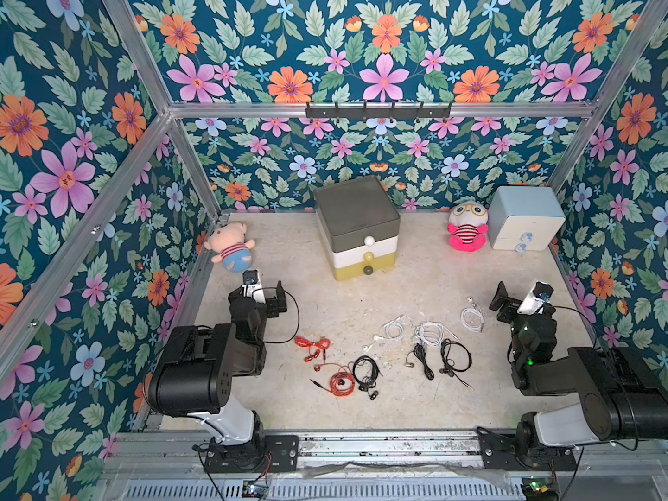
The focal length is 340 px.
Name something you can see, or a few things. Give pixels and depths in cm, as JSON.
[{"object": "white blue mini drawer cabinet", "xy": [512, 219], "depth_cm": 100.5}, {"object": "pink pig plush toy", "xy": [227, 239], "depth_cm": 105.9}]
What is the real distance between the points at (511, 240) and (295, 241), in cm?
70.3
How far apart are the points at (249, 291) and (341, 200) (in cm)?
35.4
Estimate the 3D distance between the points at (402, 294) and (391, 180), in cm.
39.9
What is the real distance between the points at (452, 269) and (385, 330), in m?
0.311
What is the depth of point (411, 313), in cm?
97.7
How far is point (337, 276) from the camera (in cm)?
103.1
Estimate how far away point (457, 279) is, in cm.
104.6
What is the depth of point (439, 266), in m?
1.089
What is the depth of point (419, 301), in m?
0.999
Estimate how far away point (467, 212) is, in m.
1.123
